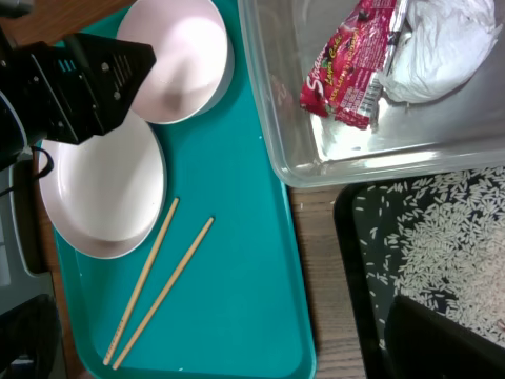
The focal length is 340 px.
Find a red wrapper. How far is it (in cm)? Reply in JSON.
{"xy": [342, 88], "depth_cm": 26.7}
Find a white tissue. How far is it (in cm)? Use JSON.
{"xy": [440, 57], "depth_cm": 22.2}
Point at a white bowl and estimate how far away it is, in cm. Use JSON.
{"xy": [178, 25], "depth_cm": 33.5}
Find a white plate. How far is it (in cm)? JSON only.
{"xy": [103, 187], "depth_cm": 40.8}
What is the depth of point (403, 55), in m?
0.236
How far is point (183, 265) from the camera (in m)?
0.369
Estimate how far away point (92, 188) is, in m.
0.415
